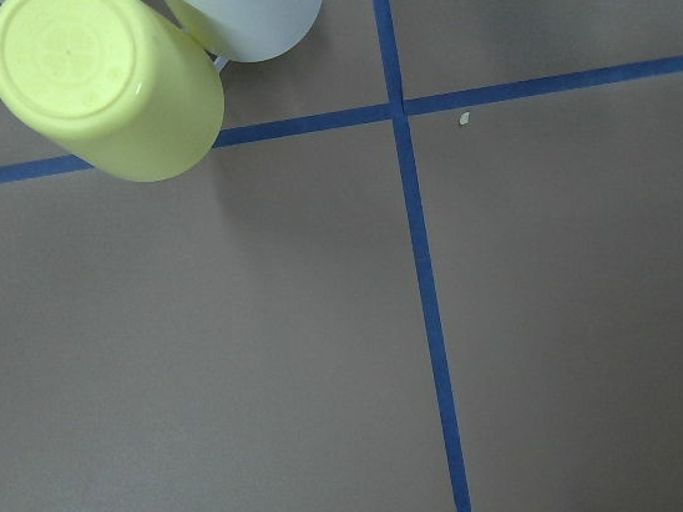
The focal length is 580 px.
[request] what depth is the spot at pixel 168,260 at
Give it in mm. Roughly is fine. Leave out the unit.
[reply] 360
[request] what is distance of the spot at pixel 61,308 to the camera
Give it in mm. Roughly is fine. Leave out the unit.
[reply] 362
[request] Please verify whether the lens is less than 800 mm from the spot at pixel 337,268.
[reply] Yes.
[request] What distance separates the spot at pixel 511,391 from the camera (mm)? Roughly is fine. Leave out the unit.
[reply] 363
